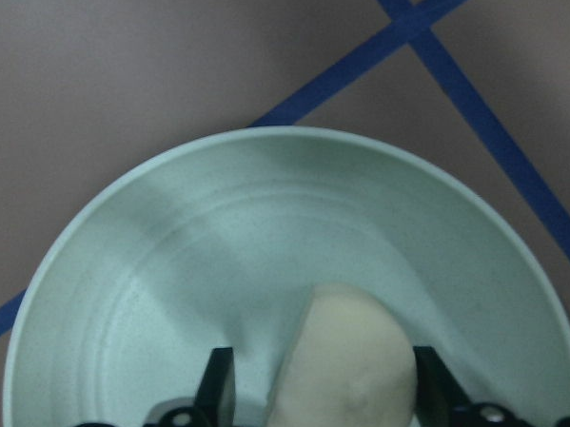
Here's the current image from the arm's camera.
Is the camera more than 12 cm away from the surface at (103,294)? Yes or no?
yes

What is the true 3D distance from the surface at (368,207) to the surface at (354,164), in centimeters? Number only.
1.9

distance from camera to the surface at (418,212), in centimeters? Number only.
15.7

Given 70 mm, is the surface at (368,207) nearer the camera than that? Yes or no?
no

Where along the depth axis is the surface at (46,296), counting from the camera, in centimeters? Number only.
15.8

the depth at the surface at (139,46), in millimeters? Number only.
177

